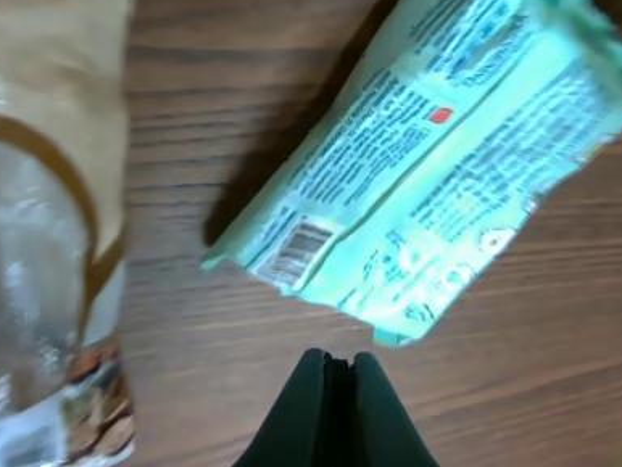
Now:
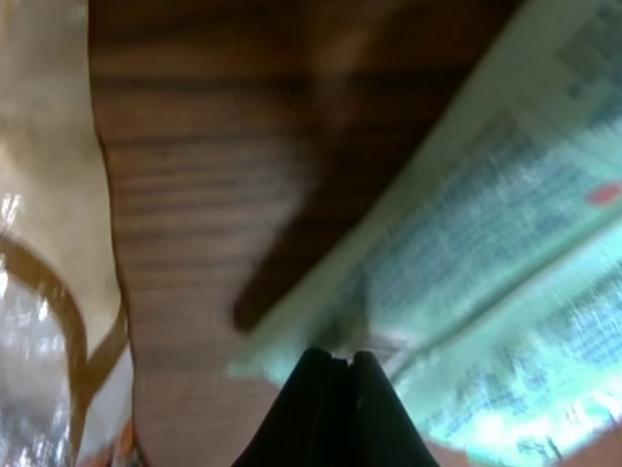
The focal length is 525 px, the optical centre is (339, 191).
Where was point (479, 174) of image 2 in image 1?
[371, 104]
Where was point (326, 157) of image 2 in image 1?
[276, 106]
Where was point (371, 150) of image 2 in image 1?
[306, 102]
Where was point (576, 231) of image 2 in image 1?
[428, 141]
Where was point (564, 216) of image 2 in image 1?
[421, 131]
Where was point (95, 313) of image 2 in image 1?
[107, 222]
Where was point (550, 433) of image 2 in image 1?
[426, 301]
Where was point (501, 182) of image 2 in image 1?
[384, 107]
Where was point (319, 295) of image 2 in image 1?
[275, 193]
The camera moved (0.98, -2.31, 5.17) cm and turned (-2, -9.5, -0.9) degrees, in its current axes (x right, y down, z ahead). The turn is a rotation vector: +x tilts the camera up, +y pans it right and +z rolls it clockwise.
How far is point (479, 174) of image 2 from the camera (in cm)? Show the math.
In image 1: (371, 104)
Lens distortion: small
Without the rotation = (371, 104) rotated by (2, 9.5, 0.9) degrees = (462, 84)
Disparity in y = 84 - 174 = -90 px
Pixels from centre = 84 - 191 = -107 px
Depth = (focal length · move down - pixels from centre · move ahead) / disparity = (525 · (-2.31) - (-107) · 5.17) / (-90) = (-1212.75 - (-553.19)) / (-90) = -659.56 / (-90) = 7.3 cm
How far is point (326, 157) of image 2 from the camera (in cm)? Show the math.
In image 1: (276, 106)
Lens distortion: small
Without the rotation = (276, 106) rotated by (2, 9.5, 0.9) degrees = (365, 87)
Disparity in y = 87 - 157 = -70 px
Pixels from centre = 87 - 191 = -104 px
Depth = (focal length · move down - pixels from centre · move ahead) / disparity = (525 · (-2.31) - (-104) · 5.17) / (-70) = (-1212.75 - (-537.68)) / (-70) = -675.07 / (-70) = 9.6 cm
